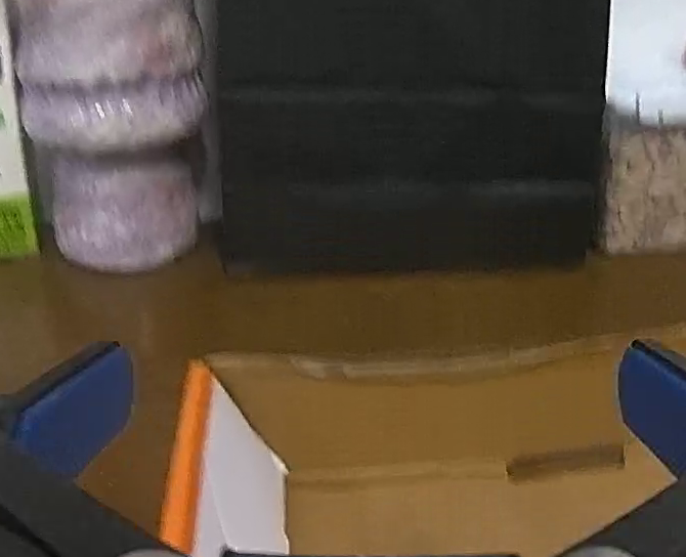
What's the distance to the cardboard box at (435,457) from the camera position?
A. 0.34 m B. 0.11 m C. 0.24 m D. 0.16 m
A
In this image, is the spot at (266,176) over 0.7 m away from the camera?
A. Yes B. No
B
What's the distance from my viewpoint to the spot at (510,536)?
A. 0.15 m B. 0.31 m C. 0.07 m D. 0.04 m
B
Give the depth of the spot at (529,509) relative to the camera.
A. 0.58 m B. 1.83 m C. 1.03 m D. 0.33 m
D
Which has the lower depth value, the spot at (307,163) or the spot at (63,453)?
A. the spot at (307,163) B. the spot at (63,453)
B
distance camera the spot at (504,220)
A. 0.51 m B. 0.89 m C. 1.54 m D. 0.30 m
A
